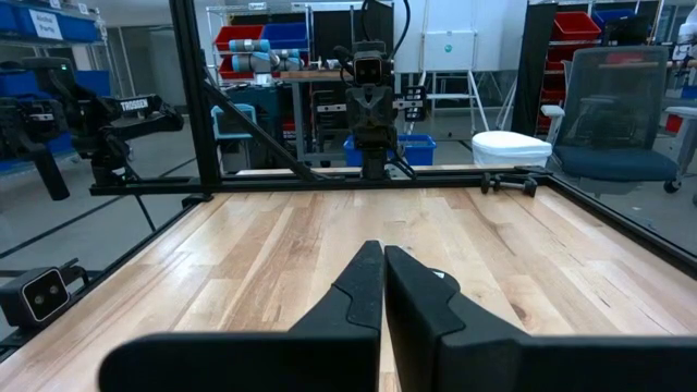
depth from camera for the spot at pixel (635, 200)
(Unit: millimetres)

2579 millimetres

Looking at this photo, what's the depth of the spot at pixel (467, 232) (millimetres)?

541 millimetres

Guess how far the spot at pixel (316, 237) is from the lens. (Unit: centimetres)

54.6 centimetres

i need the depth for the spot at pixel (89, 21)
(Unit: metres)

3.628 metres

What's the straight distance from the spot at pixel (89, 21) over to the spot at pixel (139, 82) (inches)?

47.4 inches

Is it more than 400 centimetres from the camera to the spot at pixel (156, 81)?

yes

